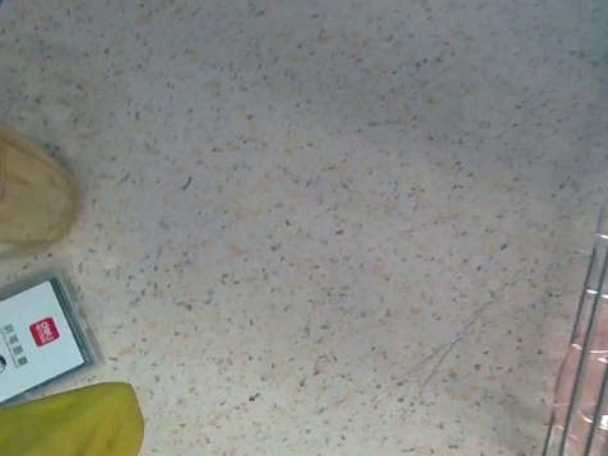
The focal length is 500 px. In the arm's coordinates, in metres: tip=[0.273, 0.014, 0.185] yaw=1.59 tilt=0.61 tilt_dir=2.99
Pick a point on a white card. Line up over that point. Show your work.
White card: pixel (22, 344)
Going straight down, the gripper lands at: (349, 335)
Offset right in the picture: about -0.163 m
Offset up in the picture: about -0.004 m
Picture right, in the arm's axes = (cos(yaw), sin(yaw)) = (cos(1.59), sin(1.59)) = (-0.019, 1.000)
Picture up, in the arm's axes = (-sin(yaw), cos(yaw)) = (-1.000, -0.019)
Move = offset right * picture right + offset up * picture up = -0.163 * (-0.019, 1.000) + (-0.004) * (-1.000, -0.019) = (0.007, -0.163) m
Target = tip + move = (0.273, 0.014) + (0.007, -0.163) = (0.280, -0.149) m
Length of the move = sqrt(0.007^2 + (-0.163)^2) = 0.163 m
Lined up already (within 0.02 m)? 0.163 >= 0.02, so no
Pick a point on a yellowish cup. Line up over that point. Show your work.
Yellowish cup: pixel (9, 196)
Going straight down, the gripper lands at: (349, 335)
Offset right in the picture: about -0.136 m
Offset up in the picture: about 0.060 m
Picture right, in the arm's axes = (cos(yaw), sin(yaw)) = (cos(1.59), sin(1.59)) = (-0.019, 1.000)
Picture up, in the arm's axes = (-sin(yaw), cos(yaw)) = (-1.000, -0.019)
Move = offset right * picture right + offset up * picture up = -0.136 * (-0.019, 1.000) + 0.060 * (-1.000, -0.019) = (-0.057, -0.137) m
Target = tip + move = (0.273, 0.014) + (-0.057, -0.137) = (0.216, -0.123) m
Length of the move = sqrt((-0.057)^2 + (-0.137)^2) = 0.148 m
Lined up already (within 0.02 m)? 0.148 >= 0.02, so no
